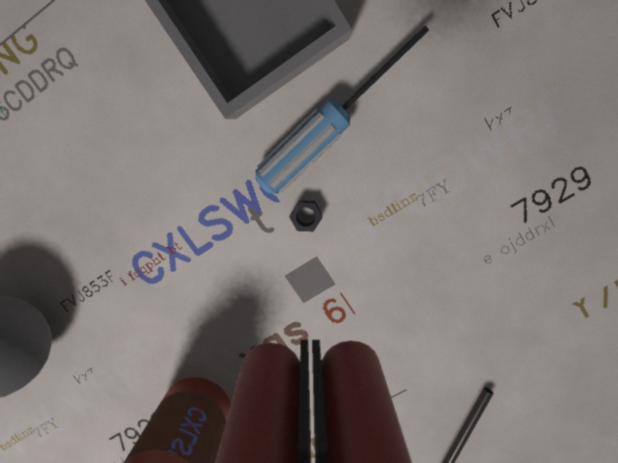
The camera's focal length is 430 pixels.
1. What's the spatial distance between the nut located at (301, 225) and the screwdriver located at (316, 134) (millimetres)?
~51 millimeters
2. how about the surface at (540, 32), is it farther than 100 millimeters from the camera
Answer yes or no.
yes
3. Give me the range from the camera to the screwdriver located at (316, 134). [millimetres]
~217 millimeters
4. Say the depth of the surface at (335, 116). [millimetres]
~215 millimeters
5. Find the distance between the nut located at (301, 225) and the camera. [millimetres]
~240 millimeters
6. Of the surface at (216, 385) and the surface at (489, 73), which sits deeper in the scene?
the surface at (216, 385)
7. What's the depth of the surface at (414, 280) in this frame (millimetres)?
~252 millimeters
